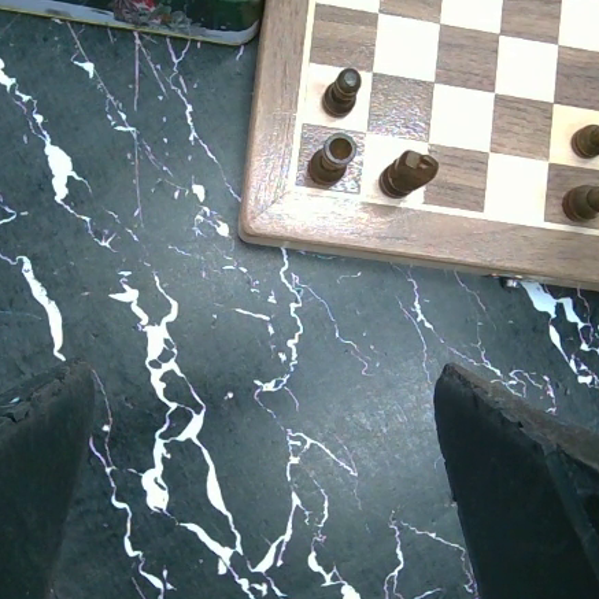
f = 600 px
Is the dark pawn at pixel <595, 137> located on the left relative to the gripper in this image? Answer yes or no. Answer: no
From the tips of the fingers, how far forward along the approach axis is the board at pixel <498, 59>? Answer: approx. 19 centimetres
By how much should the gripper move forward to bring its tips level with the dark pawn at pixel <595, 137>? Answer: approx. 16 centimetres
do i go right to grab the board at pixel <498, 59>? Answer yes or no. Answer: yes
